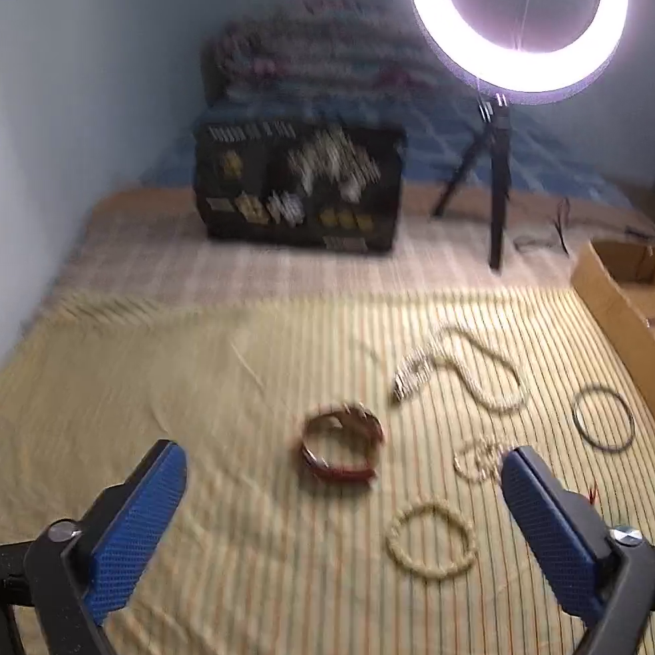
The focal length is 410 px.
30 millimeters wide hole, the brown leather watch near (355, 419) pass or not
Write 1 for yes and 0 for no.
0
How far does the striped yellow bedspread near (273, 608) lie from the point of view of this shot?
209 millimeters
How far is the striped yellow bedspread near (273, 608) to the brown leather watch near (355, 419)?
145 millimeters
